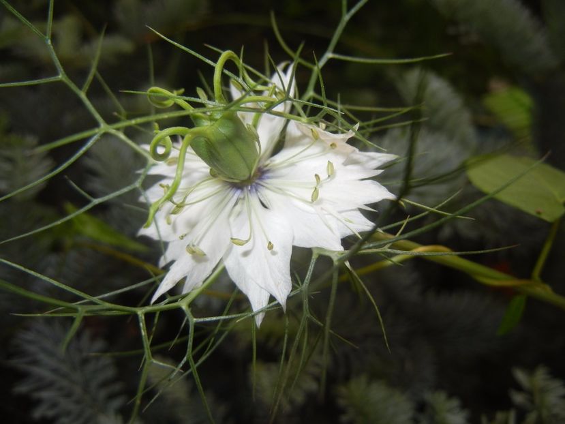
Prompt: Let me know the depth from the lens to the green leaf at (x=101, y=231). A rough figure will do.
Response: Approximately 15 cm

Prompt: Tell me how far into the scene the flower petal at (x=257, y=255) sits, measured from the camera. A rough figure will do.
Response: Approximately 11 cm

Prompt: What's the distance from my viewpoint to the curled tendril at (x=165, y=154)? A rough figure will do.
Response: Approximately 11 cm

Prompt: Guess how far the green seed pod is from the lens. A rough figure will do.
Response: Approximately 11 cm

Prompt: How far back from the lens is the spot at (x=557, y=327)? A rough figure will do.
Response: Approximately 16 cm

